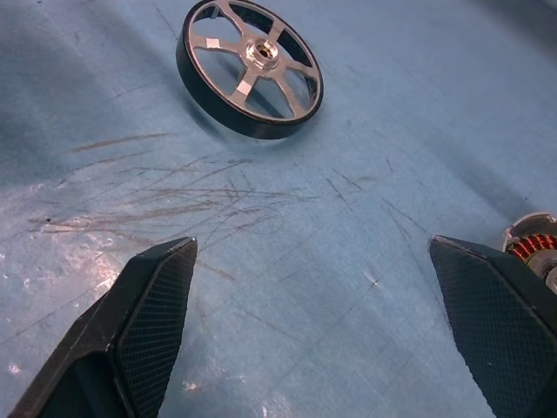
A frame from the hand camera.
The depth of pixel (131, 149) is 17 cm.
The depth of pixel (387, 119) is 23 cm.
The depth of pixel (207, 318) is 14 cm.
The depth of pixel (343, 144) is 20 cm.
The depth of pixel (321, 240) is 17 cm.
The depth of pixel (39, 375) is 5 cm.
